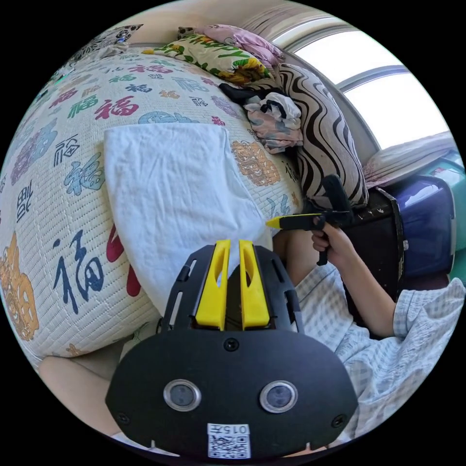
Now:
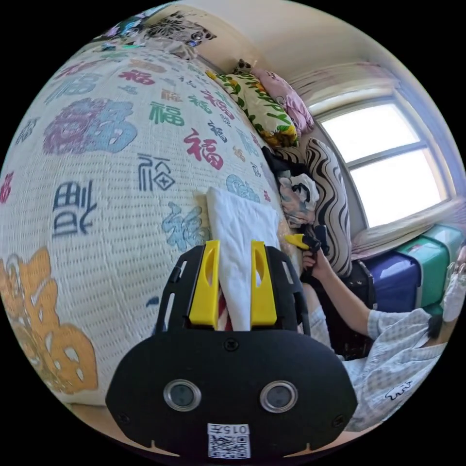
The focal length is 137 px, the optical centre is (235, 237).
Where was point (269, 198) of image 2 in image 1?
[222, 123]
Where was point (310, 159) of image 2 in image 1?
[284, 82]
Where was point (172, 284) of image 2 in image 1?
on the gripper
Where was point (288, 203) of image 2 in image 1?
[261, 126]
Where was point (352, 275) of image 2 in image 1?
[371, 204]
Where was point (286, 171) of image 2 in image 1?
[253, 97]
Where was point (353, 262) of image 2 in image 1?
[370, 190]
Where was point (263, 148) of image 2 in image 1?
[220, 85]
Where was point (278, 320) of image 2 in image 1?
on the gripper
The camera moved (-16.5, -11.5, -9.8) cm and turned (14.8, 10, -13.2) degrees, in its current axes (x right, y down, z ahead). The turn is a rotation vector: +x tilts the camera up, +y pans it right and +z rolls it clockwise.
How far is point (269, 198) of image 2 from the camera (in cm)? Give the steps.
In image 1: (222, 123)
Lens distortion: too large to triangulate
Depth ≈ 51.1 cm
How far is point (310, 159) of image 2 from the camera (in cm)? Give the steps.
In image 1: (284, 82)
Lens distortion: too large to triangulate
Depth ≈ 77.5 cm
